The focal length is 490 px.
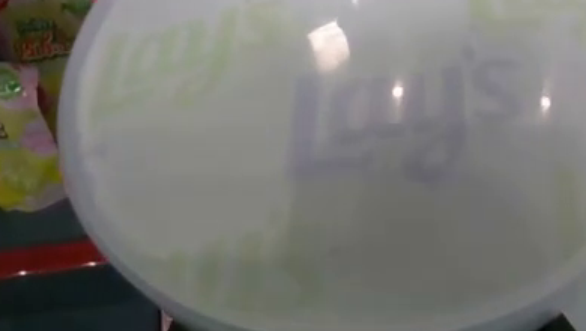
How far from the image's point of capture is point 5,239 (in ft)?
2.112

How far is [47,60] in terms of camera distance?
67.4 cm

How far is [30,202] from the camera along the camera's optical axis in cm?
65.9

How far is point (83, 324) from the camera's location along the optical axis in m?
0.975

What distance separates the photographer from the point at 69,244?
0.650 metres

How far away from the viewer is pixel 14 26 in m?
0.657

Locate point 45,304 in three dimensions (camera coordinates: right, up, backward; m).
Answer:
(-0.488, -0.276, -0.980)

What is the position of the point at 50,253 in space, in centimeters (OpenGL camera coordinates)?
(-31.6, -11.5, -65.1)

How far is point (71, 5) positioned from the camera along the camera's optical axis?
0.649 m

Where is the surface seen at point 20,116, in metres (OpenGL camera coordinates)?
(-0.304, 0.054, -0.569)

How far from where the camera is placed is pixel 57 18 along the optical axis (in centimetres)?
65.1

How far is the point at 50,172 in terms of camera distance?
636 millimetres
